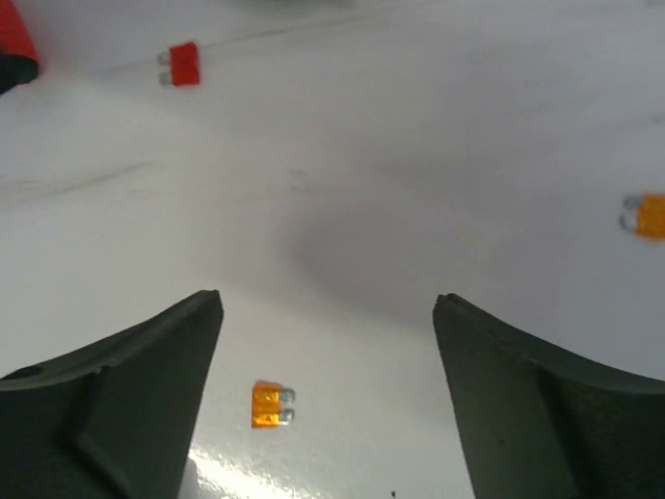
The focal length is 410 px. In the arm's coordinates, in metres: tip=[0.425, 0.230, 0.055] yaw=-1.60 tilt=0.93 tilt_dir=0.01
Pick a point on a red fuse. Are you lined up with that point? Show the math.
Red fuse: pixel (181, 57)
Spot straight below the gripper: (328, 296)
Gap right in the picture ≈ -0.069 m
Gap up in the picture ≈ 0.113 m
Picture right, in the arm's axes = (cos(yaw), sin(yaw)) = (cos(-1.60), sin(-1.60)) = (-0.029, -1.000)
Picture up, in the arm's axes = (-sin(yaw), cos(yaw)) = (1.000, -0.029)
Move = gap right · picture right + gap up · picture up = -0.069 · (-0.029, -1.000) + 0.113 · (1.000, -0.029) = (0.115, 0.066) m
Target = tip + move = (0.425, 0.230) + (0.115, 0.066) = (0.540, 0.296) m
Length of the move = √(0.115² + 0.066²) = 0.133 m
Lined up (within 0.02 m)? 0.133 ≥ 0.02, so no
